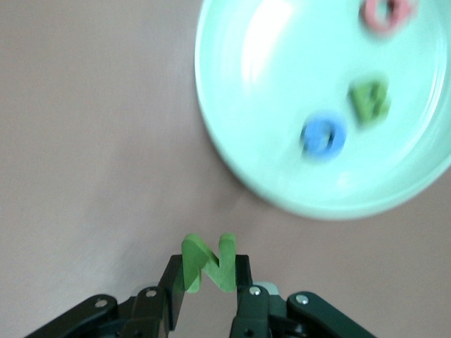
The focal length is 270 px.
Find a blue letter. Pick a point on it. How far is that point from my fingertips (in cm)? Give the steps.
Where the fingertips would meet: pixel (209, 269), depth ~ 16.4 cm
Blue letter: pixel (323, 137), depth ~ 19.6 cm
Ahead = object depth - fingertip depth = 19.6 - 16.4 = 3.2 cm
Right of the fingertips ~ 8.0 cm
Down from the fingertips ~ -8.3 cm
Straight-line distance = sqrt(ahead**2 + right**2 + down**2) = sqrt(3.2**2 + 8.0**2 + (-8.3)**2) = 12.0 cm
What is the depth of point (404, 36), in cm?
19.4
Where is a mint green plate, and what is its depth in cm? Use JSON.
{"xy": [246, 105], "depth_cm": 19.5}
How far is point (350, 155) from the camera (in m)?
0.21
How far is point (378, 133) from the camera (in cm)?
20.5
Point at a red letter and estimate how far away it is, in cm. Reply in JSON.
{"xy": [385, 13], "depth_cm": 18.9}
